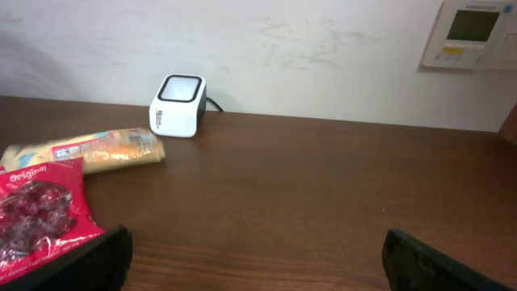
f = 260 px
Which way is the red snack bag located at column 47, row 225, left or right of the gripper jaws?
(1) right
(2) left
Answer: 2
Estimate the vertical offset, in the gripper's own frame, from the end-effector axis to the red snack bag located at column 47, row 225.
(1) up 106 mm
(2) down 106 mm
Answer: 2
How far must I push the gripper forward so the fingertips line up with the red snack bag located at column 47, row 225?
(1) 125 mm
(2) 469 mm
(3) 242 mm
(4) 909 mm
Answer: 1
